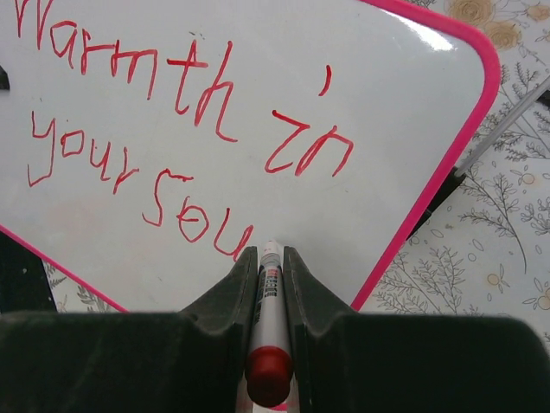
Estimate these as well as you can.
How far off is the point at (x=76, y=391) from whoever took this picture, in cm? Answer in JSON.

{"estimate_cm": 3.0}

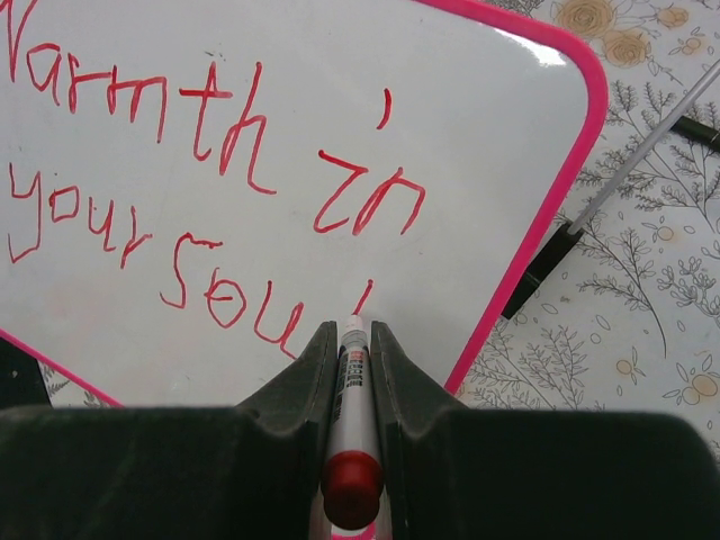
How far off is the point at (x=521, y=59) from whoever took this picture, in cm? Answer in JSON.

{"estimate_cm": 14.4}

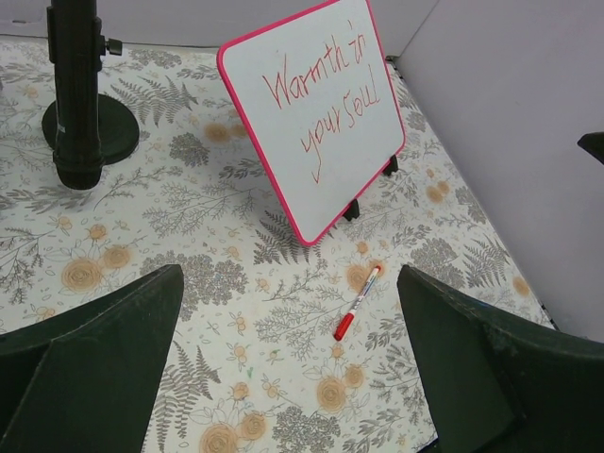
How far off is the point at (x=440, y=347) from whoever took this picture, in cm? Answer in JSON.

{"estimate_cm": 11.0}

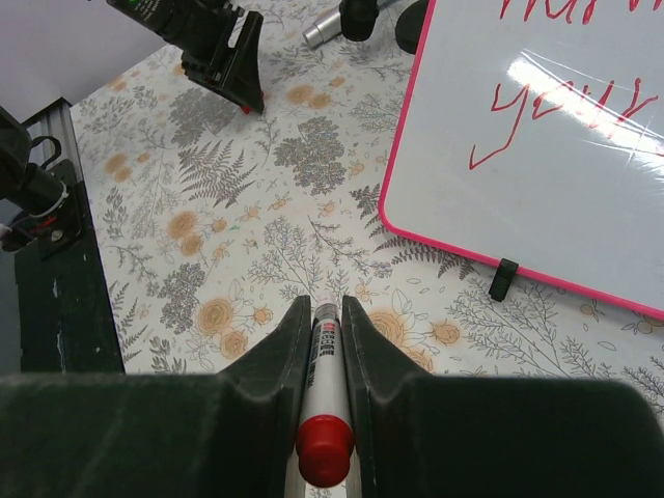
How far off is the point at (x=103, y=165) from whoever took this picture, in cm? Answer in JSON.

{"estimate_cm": 62.8}

